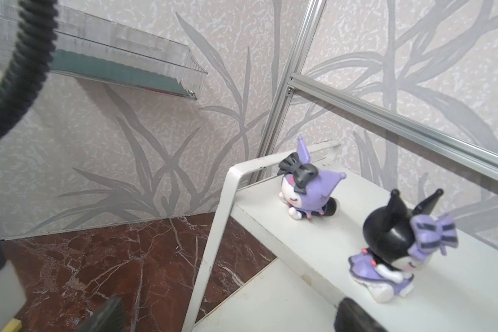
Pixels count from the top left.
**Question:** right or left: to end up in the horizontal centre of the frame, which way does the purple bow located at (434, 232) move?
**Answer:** Left

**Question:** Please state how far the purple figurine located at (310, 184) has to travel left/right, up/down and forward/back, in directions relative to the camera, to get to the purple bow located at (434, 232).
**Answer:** 4.3 cm right, 1.8 cm down and 4.9 cm back

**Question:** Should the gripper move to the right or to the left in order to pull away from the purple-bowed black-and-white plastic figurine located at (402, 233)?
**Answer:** Left

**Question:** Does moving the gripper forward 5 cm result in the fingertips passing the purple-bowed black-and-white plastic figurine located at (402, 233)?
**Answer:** Yes

